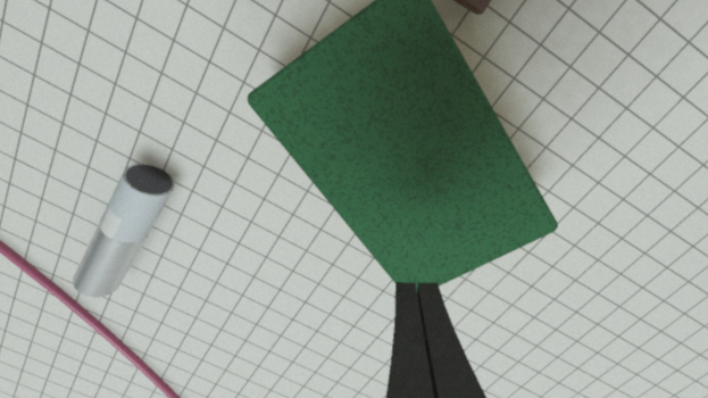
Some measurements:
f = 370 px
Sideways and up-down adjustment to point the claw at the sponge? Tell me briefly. Translate 0.002 metres left and 0.035 metres up.
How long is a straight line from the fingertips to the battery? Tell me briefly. Roughly 0.121 metres.
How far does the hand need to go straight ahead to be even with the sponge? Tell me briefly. Roughly 0.028 metres.
